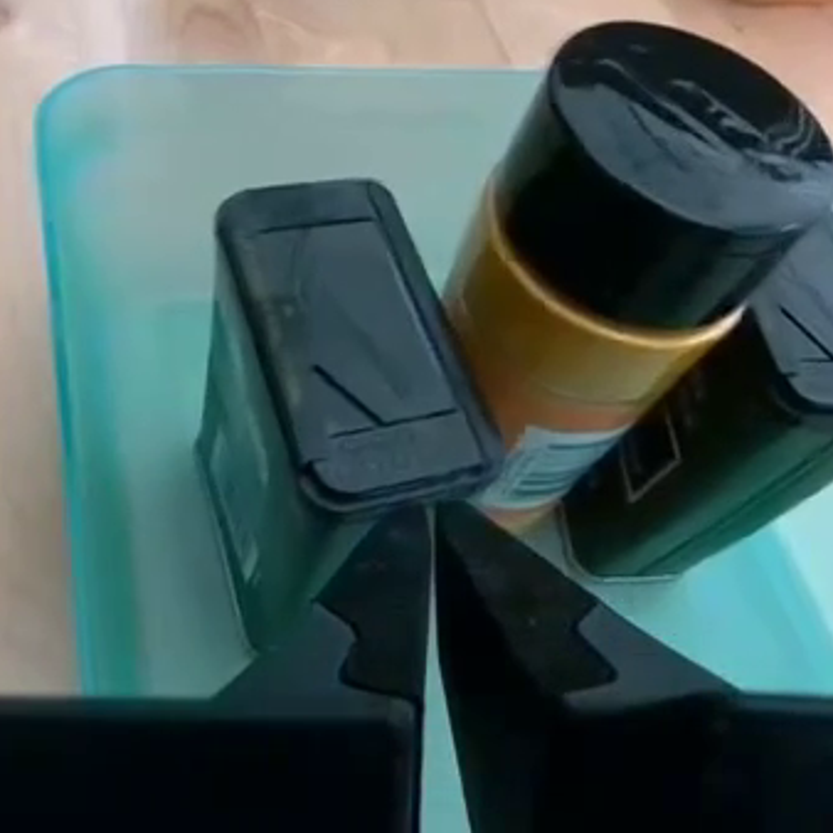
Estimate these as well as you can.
Operator: Edge to edge, how wide is the black cap?
Robot: 4.0cm
